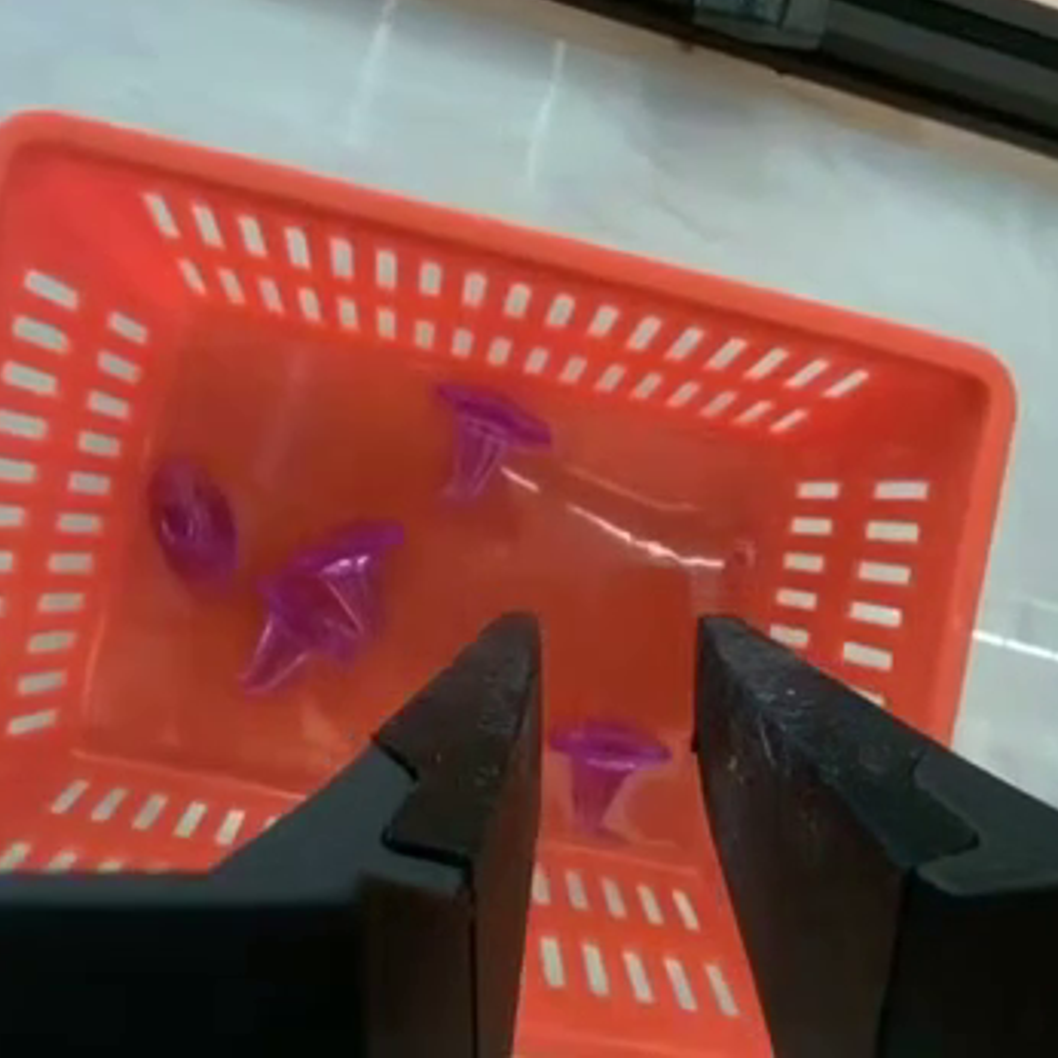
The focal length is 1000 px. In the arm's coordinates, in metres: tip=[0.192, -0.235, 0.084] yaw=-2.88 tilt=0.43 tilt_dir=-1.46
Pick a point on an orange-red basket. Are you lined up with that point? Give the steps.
Orange-red basket: pixel (32, 356)
Going straight down, the gripper lands at: (571, 627)
Offset right in the image ≈ -0.085 m
Offset up in the image ≈ 0.043 m
Image right, in the arm's axes = (cos(yaw), sin(yaw)) = (cos(-2.88), sin(-2.88)) = (-0.966, -0.259)
Image up, in the arm's axes = (-sin(yaw), cos(yaw)) = (0.259, -0.966)
Move = offset right × image right + offset up × image up = -0.085 × (-0.966, -0.259) + 0.043 × (0.259, -0.966) = (0.093, -0.020) m
Goal = tip + move = (0.192, -0.235) + (0.093, -0.020) = (0.285, -0.255) m
Length of the move = √(0.093² + (-0.020)²) = 0.095 m
Lined up (within 0.02 m)? 0.095 ≥ 0.02, so no
